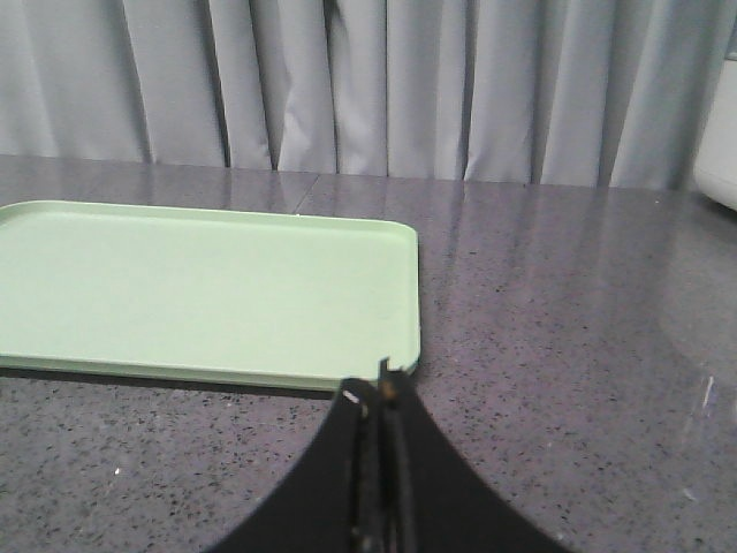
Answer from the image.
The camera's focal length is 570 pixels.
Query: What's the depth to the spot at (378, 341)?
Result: 13in
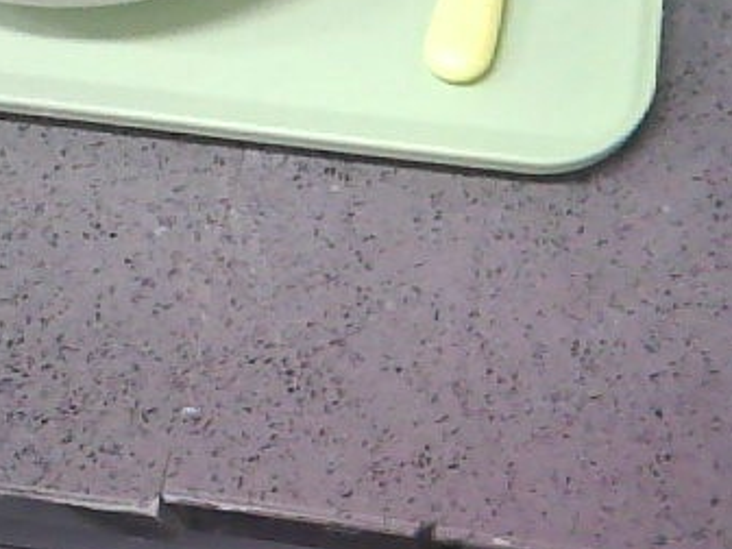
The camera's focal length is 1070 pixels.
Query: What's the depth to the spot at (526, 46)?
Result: 14in
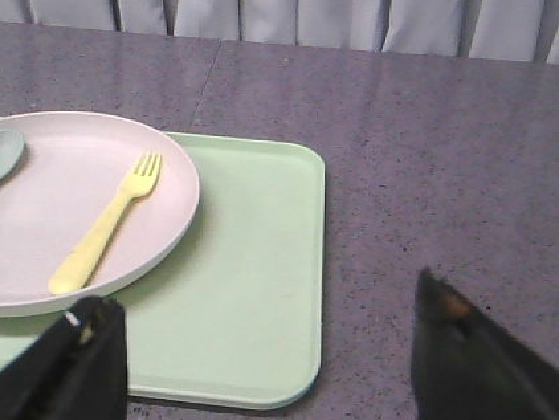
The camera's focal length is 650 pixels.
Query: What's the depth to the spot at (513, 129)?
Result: 25in
